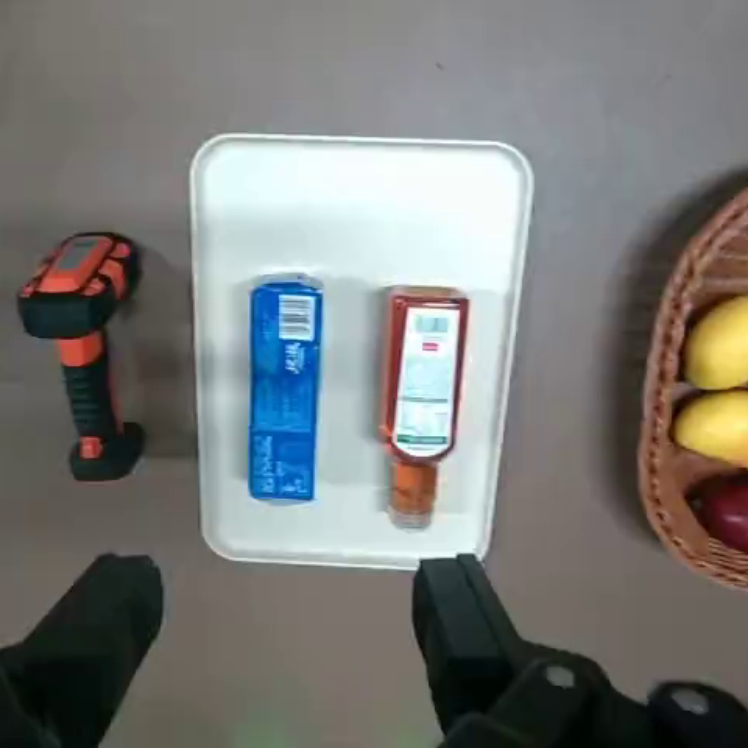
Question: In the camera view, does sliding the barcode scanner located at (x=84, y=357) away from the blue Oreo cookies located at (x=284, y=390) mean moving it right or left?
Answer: Left.

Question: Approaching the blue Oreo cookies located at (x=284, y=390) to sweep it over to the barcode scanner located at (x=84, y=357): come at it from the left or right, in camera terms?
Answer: Right.

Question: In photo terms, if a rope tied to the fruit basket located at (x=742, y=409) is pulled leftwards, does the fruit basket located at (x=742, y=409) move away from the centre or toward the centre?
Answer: Toward the centre.

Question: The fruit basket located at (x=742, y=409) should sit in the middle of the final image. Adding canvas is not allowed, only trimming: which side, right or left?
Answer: Left.

